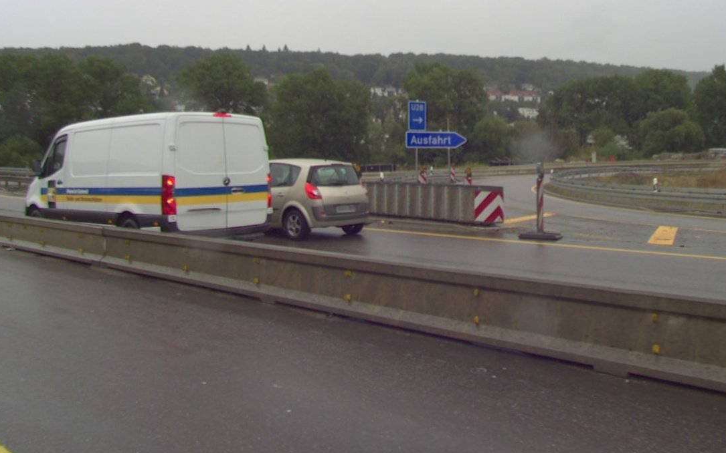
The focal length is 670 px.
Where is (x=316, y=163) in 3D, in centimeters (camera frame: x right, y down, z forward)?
(-91, -124, 1334)

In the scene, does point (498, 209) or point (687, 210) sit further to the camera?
point (687, 210)

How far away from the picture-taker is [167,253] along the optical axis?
8991mm

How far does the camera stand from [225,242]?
9.74 m

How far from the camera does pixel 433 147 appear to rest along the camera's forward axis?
68.1 ft

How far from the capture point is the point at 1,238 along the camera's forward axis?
13.2 m

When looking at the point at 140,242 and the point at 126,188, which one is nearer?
the point at 140,242

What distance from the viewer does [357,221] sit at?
12867 millimetres

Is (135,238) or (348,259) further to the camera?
(348,259)

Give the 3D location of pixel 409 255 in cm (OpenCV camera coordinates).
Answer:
(78, 46, 1111)

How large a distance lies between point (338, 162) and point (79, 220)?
4678mm

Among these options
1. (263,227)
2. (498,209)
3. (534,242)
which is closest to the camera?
(263,227)

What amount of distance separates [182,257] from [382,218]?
5.22 m

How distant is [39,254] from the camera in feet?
38.8

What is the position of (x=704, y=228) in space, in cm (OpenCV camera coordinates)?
(838, 7, 1599)

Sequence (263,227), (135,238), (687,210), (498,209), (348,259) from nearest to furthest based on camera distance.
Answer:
(135,238)
(263,227)
(348,259)
(498,209)
(687,210)

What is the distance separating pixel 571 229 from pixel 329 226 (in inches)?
261

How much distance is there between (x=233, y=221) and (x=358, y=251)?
3.07 m

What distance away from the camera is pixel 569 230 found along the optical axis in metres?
15.4

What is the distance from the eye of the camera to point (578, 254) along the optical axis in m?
10.9

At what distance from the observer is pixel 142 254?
9.39 meters

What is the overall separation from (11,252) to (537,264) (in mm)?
9266

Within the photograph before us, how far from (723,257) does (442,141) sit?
11.5 meters
